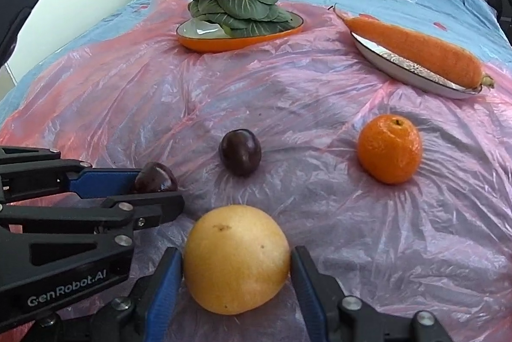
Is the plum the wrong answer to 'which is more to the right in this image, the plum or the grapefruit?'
Yes.
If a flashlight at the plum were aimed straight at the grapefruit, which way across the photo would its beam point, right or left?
Right.
